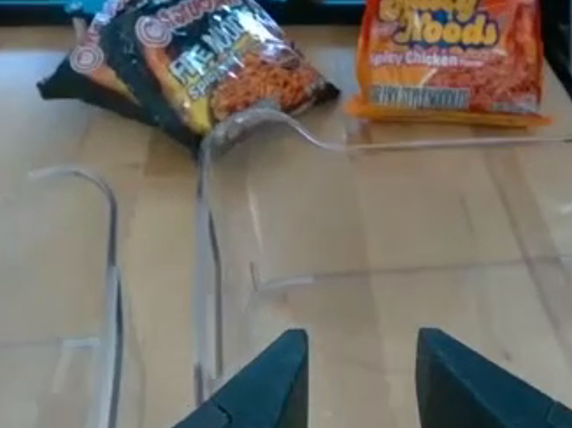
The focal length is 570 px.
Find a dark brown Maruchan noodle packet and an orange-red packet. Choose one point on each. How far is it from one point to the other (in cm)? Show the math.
Dark brown Maruchan noodle packet: pixel (209, 64), depth ≈ 37.1 cm
Orange-red packet: pixel (448, 44), depth ≈ 39.1 cm
Gap across the image ≈ 16.2 cm
Depth gap = 39.1 - 37.1 = 2.0 cm
Straight-line distance = sqrt(gap across the image^2 + depth gap^2) = sqrt(16.2^2 + 2.0^2) = 16.3 cm
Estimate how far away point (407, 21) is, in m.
0.392
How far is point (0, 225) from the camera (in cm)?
34.3
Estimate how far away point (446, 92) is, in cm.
39.3
